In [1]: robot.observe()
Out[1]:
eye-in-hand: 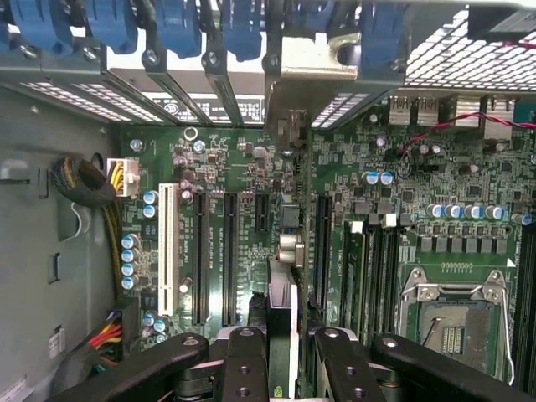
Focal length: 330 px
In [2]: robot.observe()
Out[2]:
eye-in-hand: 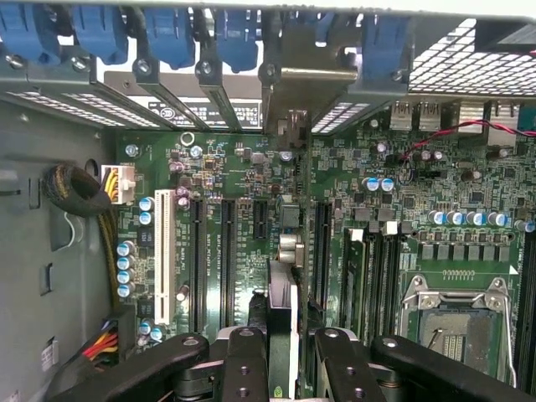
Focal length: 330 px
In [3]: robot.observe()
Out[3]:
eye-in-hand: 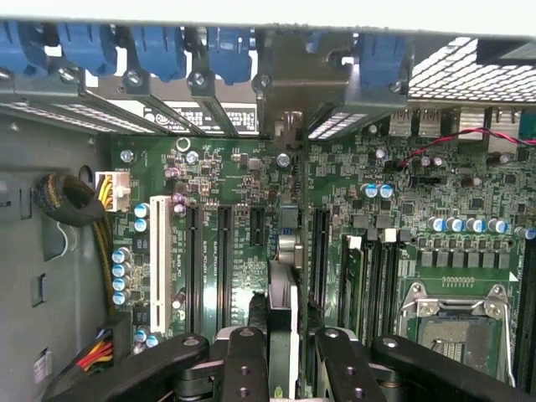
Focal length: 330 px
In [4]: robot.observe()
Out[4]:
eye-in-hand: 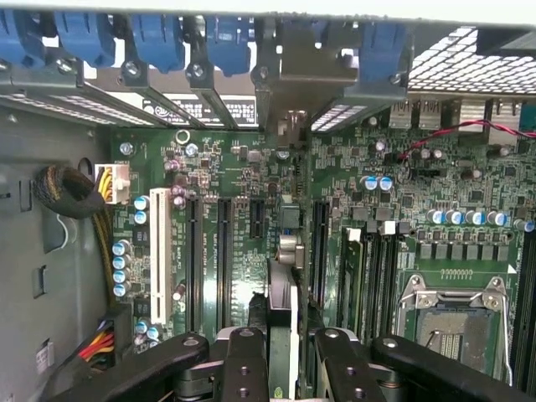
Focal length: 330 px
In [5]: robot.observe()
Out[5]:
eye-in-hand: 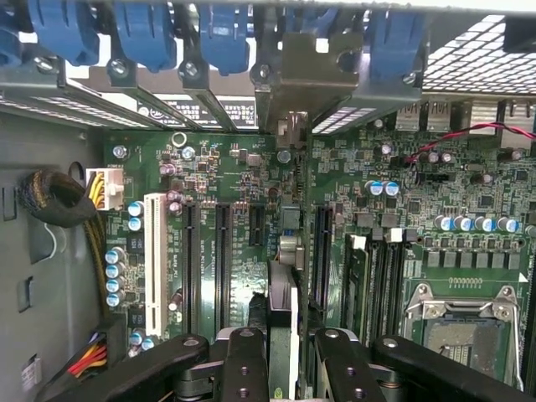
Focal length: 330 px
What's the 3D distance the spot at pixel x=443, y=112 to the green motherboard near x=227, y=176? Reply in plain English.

distance from the spot at pixel x=443, y=112 to the green motherboard near x=227, y=176 is roughly 5.1 inches

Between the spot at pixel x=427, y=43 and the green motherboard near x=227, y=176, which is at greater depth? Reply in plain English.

From the camera's viewpoint, the farther of the spot at pixel x=427, y=43 and the green motherboard near x=227, y=176 is the green motherboard near x=227, y=176.

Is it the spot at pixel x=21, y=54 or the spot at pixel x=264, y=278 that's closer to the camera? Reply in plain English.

Looking at the spot at pixel x=21, y=54 and the spot at pixel x=264, y=278, what sits nearer the lens is the spot at pixel x=21, y=54.

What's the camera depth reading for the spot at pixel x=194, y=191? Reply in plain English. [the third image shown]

From the lens, the spot at pixel x=194, y=191 is about 8.3 inches away.

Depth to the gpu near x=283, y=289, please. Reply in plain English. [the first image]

The camera sees the gpu near x=283, y=289 at a depth of 5.3 inches.

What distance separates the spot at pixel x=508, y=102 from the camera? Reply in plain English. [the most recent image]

Looking through the camera, the spot at pixel x=508, y=102 is about 6.7 inches away.

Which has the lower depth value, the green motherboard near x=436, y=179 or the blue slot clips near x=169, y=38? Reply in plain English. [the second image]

For the green motherboard near x=436, y=179 versus the blue slot clips near x=169, y=38, closer to the camera is the blue slot clips.

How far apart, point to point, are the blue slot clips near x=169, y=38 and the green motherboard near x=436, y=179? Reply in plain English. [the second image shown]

distance from the blue slot clips near x=169, y=38 to the green motherboard near x=436, y=179 is roughly 7.5 inches

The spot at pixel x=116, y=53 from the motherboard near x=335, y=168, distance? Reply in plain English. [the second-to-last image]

The Euclidean distance from the spot at pixel x=116, y=53 to the motherboard near x=335, y=168 measures 5.8 inches.

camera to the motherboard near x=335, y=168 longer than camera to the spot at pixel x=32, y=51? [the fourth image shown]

Yes

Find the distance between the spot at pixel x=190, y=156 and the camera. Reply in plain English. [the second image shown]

The spot at pixel x=190, y=156 is at a depth of 8.4 inches.

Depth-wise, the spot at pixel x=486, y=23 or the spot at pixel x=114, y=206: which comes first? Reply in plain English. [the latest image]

When the spot at pixel x=486, y=23 and the spot at pixel x=114, y=206 are compared by distance to the camera, the closer is the spot at pixel x=486, y=23.

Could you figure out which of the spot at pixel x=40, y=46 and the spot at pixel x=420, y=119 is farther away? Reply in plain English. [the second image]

Between the spot at pixel x=40, y=46 and the spot at pixel x=420, y=119, the more distant from the lens is the spot at pixel x=420, y=119.

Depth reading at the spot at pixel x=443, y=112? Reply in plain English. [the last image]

The image puts the spot at pixel x=443, y=112 at a depth of 7.2 inches.

